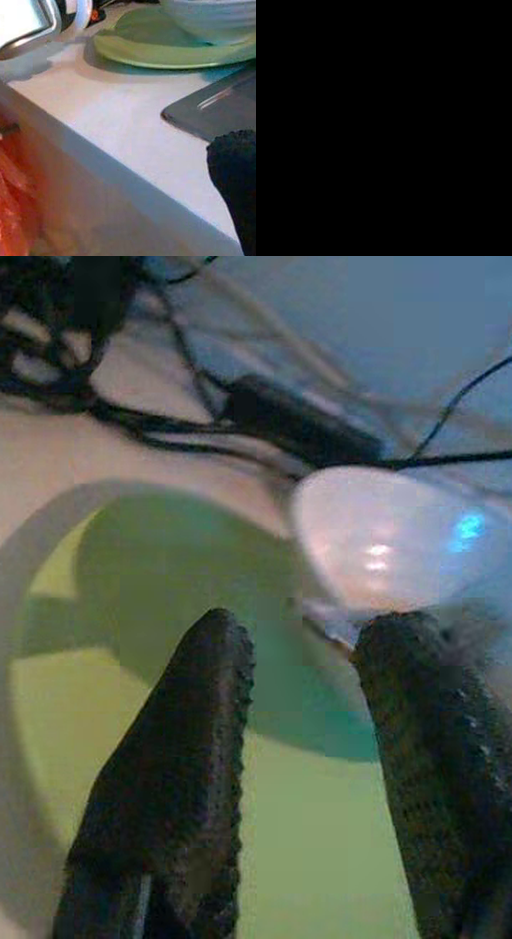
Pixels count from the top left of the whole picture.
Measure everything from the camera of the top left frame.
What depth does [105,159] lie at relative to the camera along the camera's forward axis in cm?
27.7

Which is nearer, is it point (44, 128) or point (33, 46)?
point (33, 46)

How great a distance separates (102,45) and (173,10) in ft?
0.306

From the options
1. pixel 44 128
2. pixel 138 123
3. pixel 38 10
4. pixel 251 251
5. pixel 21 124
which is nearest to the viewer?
pixel 251 251

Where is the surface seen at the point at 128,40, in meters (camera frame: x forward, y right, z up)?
(0.466, -0.001, 0.116)

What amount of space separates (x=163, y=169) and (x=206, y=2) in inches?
8.00

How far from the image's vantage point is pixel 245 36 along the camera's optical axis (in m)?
0.409

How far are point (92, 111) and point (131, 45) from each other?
15.8 cm

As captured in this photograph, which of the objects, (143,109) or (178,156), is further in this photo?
(143,109)

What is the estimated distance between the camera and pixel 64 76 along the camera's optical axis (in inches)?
15.75

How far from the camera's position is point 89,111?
32.8 centimetres

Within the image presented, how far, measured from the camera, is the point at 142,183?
25.0 cm

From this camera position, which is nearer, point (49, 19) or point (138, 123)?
point (49, 19)

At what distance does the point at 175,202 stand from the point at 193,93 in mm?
135

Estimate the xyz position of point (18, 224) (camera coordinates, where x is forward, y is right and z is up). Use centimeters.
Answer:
(45.5, -14.3, -12.7)

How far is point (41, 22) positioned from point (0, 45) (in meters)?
0.040

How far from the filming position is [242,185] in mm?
90

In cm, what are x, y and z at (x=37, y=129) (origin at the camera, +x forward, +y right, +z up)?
(36.8, -9.7, -0.1)

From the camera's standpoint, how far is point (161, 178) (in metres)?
0.247

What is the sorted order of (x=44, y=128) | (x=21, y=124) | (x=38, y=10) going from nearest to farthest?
(x=38, y=10), (x=44, y=128), (x=21, y=124)

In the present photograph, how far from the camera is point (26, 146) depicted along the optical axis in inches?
16.49

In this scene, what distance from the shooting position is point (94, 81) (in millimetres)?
381

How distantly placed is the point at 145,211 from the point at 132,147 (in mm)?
48
